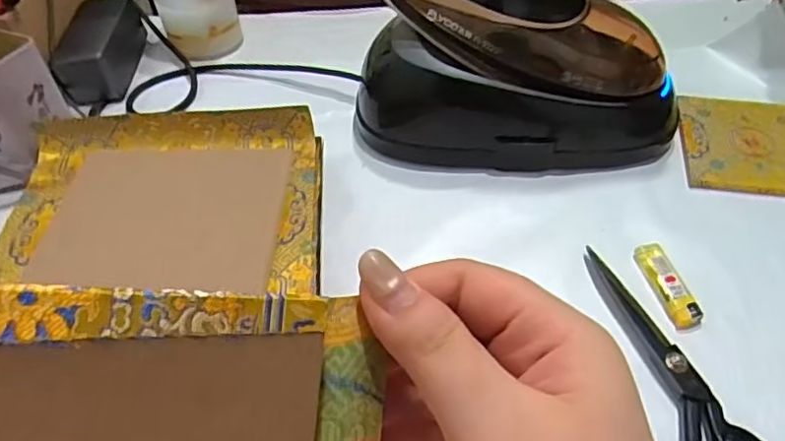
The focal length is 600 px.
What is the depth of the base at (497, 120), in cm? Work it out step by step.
Endpoints: (361, 81), (668, 149)
Physical span ≈ 28.7 cm
Apparent span = √((668 - 361)² + (149 - 81)²) = 314 px
Distance = focal length × physical span / apparent span = 600 × 28.7 / 314 = 54.8 cm
